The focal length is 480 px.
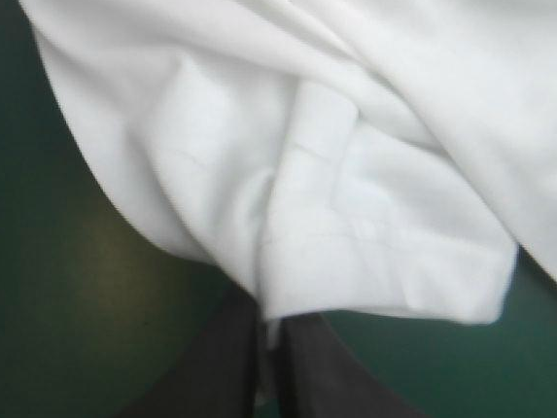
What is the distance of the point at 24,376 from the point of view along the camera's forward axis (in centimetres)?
21.2

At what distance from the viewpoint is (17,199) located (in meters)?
0.203

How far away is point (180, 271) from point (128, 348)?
41 mm

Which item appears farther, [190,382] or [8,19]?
[8,19]

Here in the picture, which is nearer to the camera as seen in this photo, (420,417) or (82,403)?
(420,417)

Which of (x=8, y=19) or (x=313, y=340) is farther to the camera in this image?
(x=8, y=19)

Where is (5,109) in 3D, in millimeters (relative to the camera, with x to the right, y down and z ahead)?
(-114, -42, 199)

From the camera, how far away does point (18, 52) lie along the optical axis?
0.643ft

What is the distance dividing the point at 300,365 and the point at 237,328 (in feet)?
0.053

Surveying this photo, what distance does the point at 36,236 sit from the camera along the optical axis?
20.5cm

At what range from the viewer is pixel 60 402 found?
0.213m

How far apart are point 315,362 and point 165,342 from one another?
0.465 feet

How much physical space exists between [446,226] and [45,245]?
164 millimetres

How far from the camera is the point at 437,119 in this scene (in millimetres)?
167

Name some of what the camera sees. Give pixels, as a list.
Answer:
- folded hem (347, 270)

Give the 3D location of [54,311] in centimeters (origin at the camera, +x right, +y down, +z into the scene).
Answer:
(-9.6, 4.4, 20.8)

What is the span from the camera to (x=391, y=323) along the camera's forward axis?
20.3 centimetres

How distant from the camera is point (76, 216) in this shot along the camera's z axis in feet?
0.665
